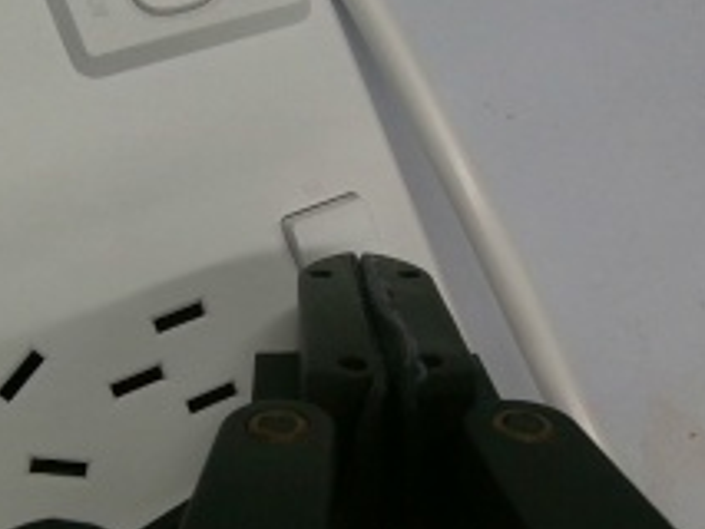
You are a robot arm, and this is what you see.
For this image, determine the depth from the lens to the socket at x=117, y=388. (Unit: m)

0.099 meters

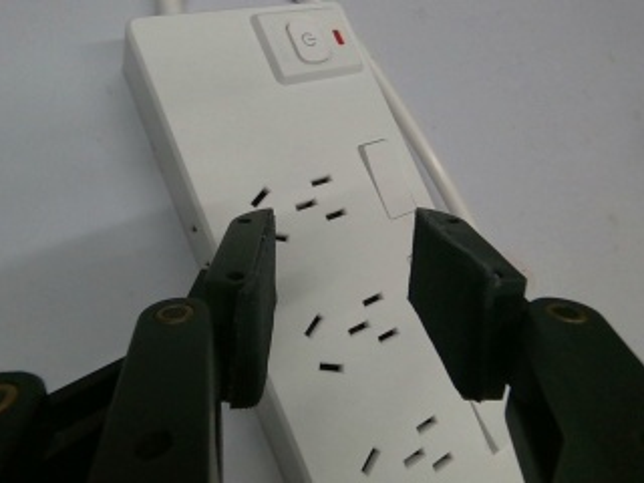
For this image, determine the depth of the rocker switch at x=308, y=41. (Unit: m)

0.161 meters

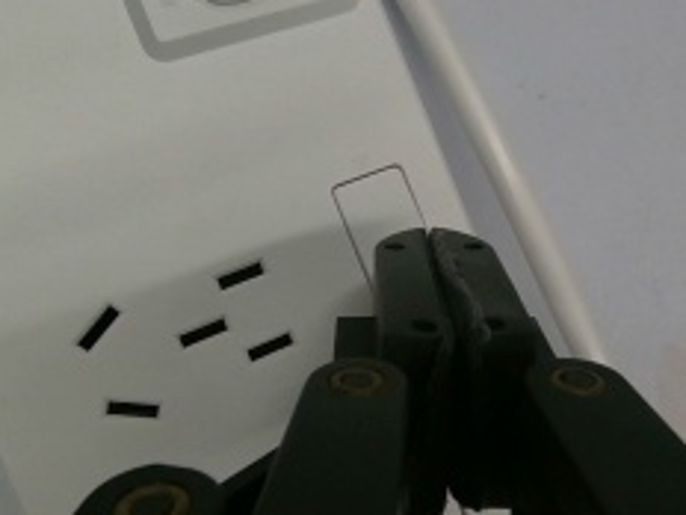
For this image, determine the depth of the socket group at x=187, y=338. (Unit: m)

0.104 meters

